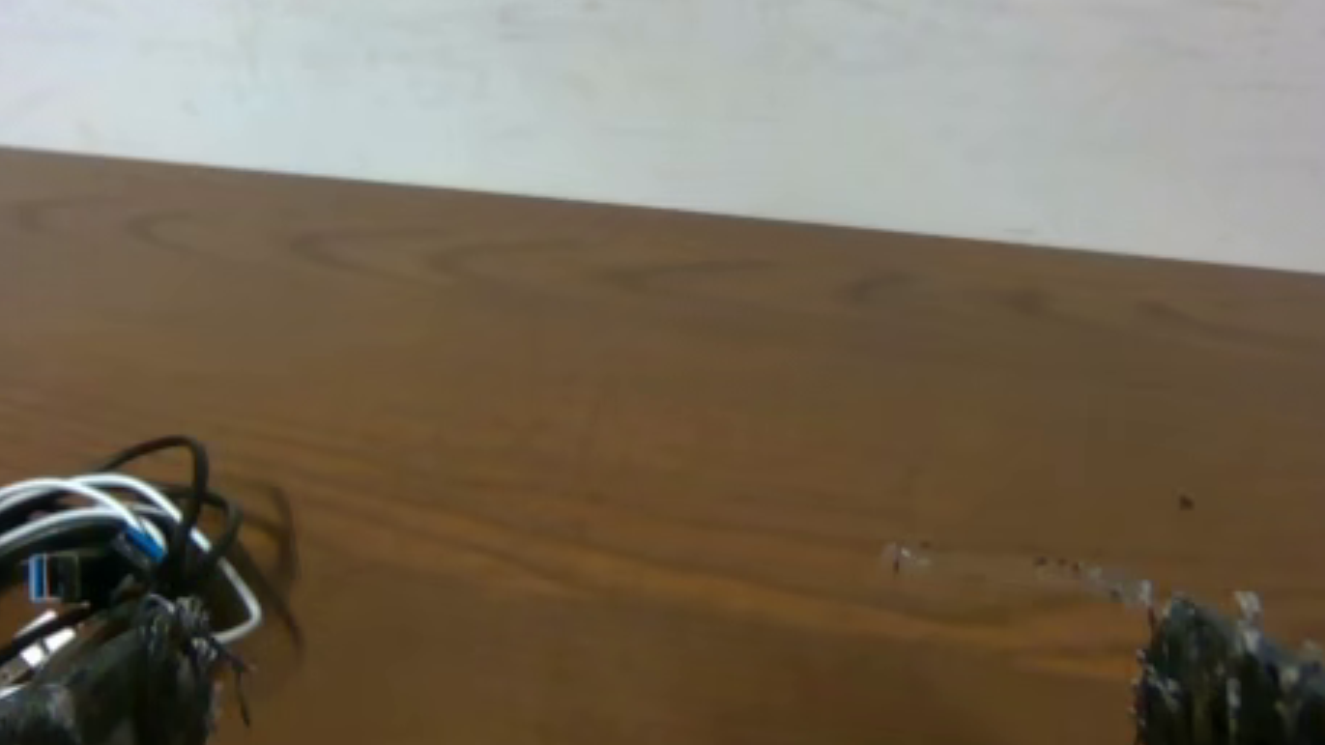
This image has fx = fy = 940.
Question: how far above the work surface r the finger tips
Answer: 6.4 inches

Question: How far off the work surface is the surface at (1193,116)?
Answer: 3.3 inches

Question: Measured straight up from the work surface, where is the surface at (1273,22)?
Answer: 5.4 inches

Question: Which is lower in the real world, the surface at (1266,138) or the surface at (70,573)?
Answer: The surface at (70,573)

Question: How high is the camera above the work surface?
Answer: 9.5 inches

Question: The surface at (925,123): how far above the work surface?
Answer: 2.7 inches

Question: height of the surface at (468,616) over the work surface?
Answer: 0.0 inches

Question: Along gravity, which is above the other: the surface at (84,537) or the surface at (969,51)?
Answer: The surface at (969,51)

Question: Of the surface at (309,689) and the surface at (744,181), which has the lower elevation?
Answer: The surface at (309,689)

